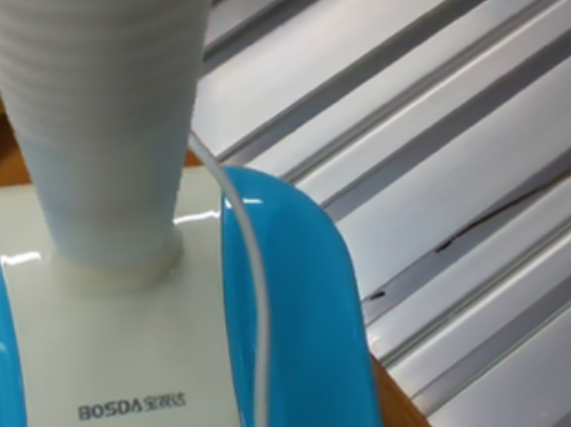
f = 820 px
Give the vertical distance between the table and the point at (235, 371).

approx. 3.5 centimeters

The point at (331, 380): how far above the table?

approx. 2.8 centimeters

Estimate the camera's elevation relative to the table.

approx. 30.2 centimeters

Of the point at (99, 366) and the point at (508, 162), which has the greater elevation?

the point at (99, 366)

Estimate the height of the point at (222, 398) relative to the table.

approx. 3.6 centimeters

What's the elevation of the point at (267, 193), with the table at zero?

approx. 2.6 centimeters

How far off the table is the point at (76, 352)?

approx. 3.5 centimeters

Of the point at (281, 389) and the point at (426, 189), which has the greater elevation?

the point at (281, 389)

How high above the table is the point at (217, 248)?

approx. 3.5 centimeters

